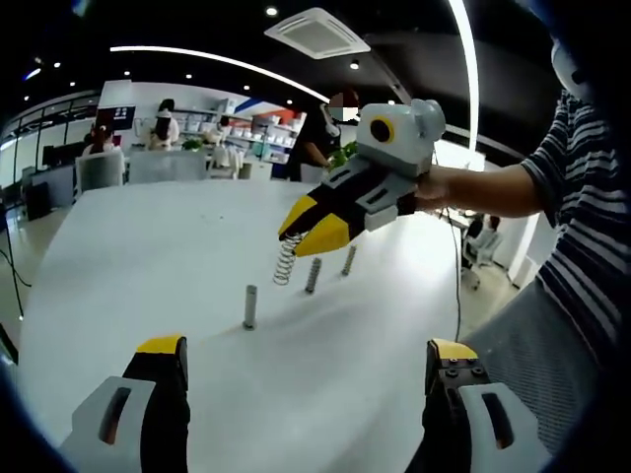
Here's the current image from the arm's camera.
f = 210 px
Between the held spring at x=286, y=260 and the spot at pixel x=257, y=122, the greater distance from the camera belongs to the spot at pixel x=257, y=122.
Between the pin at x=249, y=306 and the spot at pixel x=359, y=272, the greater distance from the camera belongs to the spot at pixel x=359, y=272.
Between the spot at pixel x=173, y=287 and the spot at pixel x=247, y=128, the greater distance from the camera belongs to the spot at pixel x=247, y=128.
